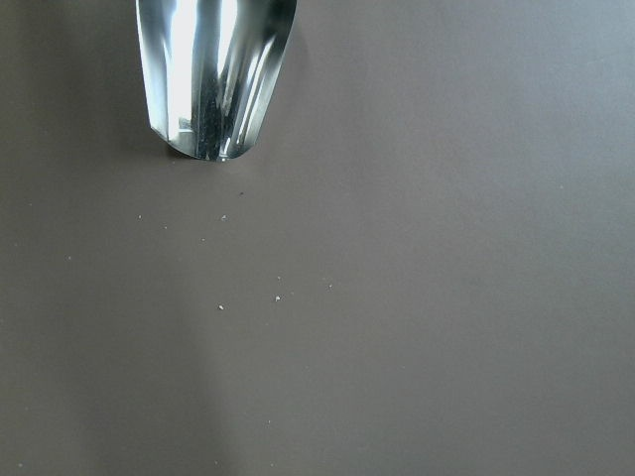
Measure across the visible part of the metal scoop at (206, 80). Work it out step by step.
True size ≈ 8.2 cm
Endpoints: (144, 80), (276, 80)
Size in pixels = 276 - 144 = 132 px
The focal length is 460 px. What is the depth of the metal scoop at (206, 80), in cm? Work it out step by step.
Depth = focal length × true size / size in pixels = 460 × 8.2 / 132 = 28.6 cm
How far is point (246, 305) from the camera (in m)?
0.320
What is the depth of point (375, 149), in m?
0.325
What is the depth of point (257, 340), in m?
0.321
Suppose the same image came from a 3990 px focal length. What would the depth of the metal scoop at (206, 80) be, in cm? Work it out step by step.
Depth = focal length × true size / size in pixels = 3990 × 8.2 / 132 = 247.9 cm
